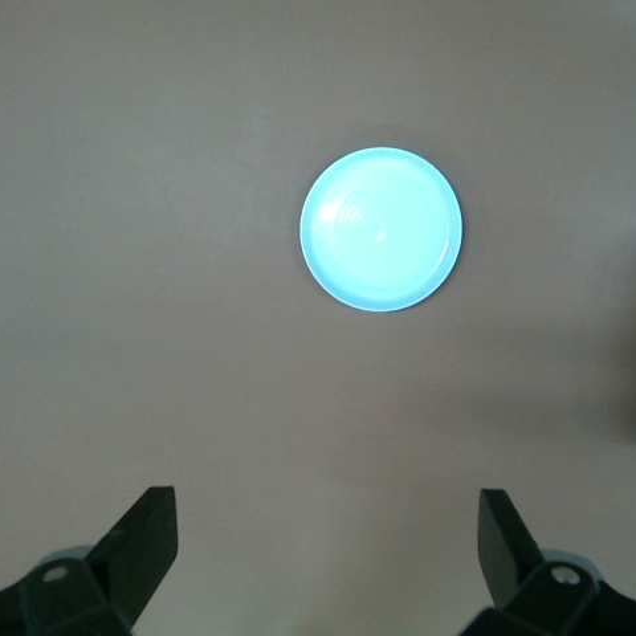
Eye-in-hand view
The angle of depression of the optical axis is 78°.
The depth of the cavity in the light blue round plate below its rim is 14 mm.
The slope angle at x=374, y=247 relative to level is 3°.
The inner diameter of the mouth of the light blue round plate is 173 mm.
